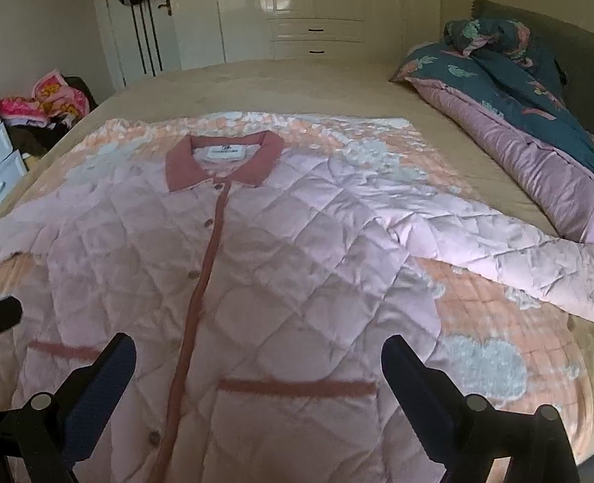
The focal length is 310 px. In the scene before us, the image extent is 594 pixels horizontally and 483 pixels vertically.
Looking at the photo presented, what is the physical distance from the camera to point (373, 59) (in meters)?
2.32

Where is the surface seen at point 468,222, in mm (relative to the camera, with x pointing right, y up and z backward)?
(257, 30, -400)

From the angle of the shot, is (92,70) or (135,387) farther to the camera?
(92,70)

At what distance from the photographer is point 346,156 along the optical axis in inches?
23.94

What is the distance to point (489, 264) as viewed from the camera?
0.35 metres

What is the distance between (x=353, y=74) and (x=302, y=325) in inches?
52.14

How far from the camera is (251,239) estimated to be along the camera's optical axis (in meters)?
0.40

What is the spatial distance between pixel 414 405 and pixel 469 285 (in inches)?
13.34

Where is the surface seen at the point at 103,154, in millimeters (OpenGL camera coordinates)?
(-496, 236, -653)

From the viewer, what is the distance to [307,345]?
0.924 ft

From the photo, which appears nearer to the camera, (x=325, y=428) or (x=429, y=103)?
(x=325, y=428)

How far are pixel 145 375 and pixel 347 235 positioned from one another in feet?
0.94

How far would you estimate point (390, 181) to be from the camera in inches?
19.27

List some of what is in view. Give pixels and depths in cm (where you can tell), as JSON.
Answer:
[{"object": "peach blanket", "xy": [509, 324], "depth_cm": 30.5}, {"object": "sleeve cuff", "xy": [591, 285]}, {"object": "quilted pink jacket", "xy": [241, 285], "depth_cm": 33.9}]

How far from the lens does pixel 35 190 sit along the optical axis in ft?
1.77

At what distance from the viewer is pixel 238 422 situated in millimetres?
218

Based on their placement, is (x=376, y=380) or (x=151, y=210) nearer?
(x=376, y=380)

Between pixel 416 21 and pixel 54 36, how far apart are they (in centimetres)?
316.2
